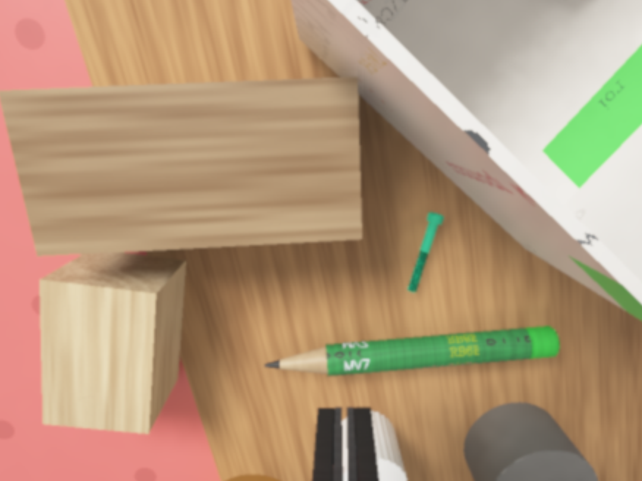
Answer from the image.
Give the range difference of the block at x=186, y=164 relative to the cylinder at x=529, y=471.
-1.7 inches.
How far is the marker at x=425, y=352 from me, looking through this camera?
6.9 inches.
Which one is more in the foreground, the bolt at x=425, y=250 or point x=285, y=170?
Point x=285, y=170.
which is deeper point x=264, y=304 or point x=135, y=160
Point x=264, y=304.
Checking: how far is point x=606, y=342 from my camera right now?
7.5 inches.
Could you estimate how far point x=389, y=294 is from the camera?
7.2 inches.
